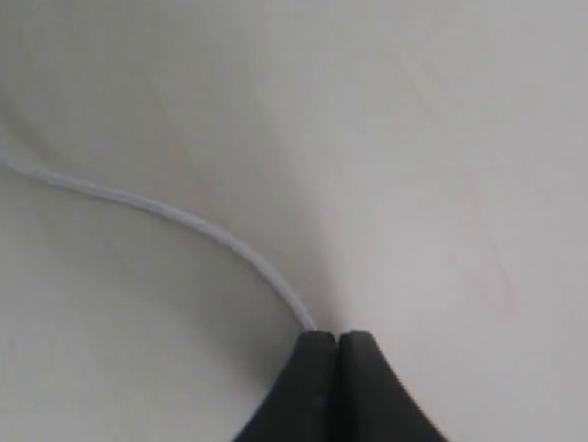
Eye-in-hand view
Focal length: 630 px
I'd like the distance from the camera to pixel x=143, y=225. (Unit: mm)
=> 137 mm
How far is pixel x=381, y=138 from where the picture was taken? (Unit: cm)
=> 14.6 cm
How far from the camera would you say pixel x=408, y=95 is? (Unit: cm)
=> 14.9 cm
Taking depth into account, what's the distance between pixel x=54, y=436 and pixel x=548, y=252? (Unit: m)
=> 0.113 m
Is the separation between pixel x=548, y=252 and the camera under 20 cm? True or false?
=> True
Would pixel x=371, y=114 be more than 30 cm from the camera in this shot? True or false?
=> False
